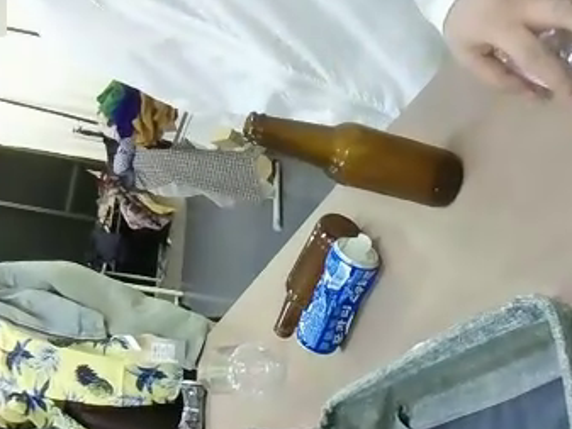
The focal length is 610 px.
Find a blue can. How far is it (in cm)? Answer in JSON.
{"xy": [350, 268], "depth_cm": 61.7}
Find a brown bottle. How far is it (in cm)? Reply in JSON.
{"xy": [365, 158], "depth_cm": 49.1}
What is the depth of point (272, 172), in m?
3.425
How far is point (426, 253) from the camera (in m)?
0.568
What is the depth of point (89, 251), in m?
5.521
